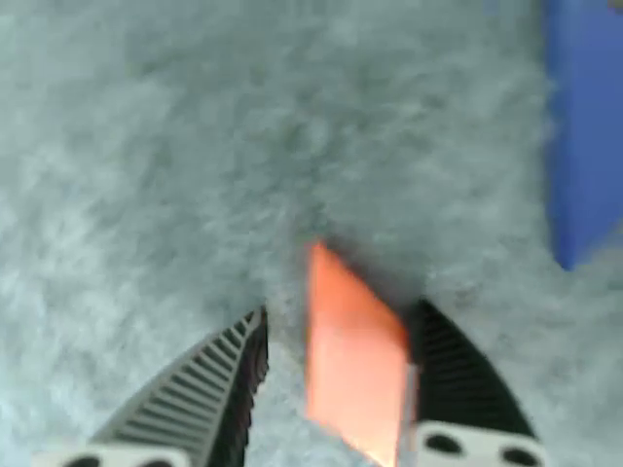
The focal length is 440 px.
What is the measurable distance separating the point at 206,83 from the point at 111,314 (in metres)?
0.061

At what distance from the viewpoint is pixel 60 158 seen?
9.4cm

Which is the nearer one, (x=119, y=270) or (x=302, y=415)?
(x=119, y=270)

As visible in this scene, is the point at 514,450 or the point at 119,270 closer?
the point at 514,450

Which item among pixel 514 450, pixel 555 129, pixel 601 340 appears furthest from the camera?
pixel 601 340

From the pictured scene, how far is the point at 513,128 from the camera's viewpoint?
9.5 cm

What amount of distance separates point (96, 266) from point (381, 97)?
7.5 cm

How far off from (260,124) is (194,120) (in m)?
0.014

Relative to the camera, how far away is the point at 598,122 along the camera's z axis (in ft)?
0.296

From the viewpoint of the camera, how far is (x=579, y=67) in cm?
8.7

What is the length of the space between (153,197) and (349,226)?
0.045 meters

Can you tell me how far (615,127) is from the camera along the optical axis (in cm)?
9.1

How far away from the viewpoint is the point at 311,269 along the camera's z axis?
0.346ft

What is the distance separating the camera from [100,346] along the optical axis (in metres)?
0.113

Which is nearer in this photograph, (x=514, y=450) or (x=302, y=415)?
(x=514, y=450)

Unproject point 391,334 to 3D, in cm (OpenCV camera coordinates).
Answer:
(1.9, 2.4, 10.4)

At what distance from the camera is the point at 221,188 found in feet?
0.319

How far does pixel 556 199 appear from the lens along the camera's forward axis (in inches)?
4.00

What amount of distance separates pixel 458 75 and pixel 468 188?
0.025 metres

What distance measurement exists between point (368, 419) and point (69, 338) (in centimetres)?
7.8

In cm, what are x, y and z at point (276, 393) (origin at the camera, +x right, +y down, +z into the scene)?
(-0.9, 4.5, 12.3)

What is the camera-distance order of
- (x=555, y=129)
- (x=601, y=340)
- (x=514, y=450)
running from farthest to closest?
(x=601, y=340)
(x=555, y=129)
(x=514, y=450)

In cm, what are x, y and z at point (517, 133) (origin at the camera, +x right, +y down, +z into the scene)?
(4.5, -2.1, 9.5)
